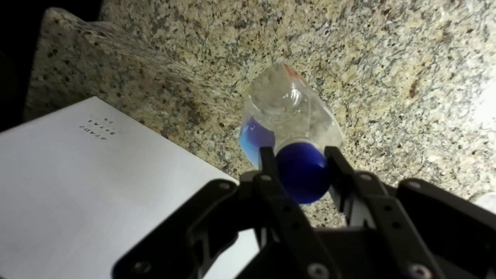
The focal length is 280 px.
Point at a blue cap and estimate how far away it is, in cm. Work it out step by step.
Location: (302, 162)
Endpoints: (297, 142), (309, 203)
Apparent size = √((309 - 297)² + (203 - 142)²) = 62 px
Actual size ≈ 3.4 cm
Depth = focal length · actual size / apparent size = 280 · 3.4 / 62 = 15.4 cm
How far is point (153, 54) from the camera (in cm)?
46.5
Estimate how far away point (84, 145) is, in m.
0.328
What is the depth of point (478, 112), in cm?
45.1
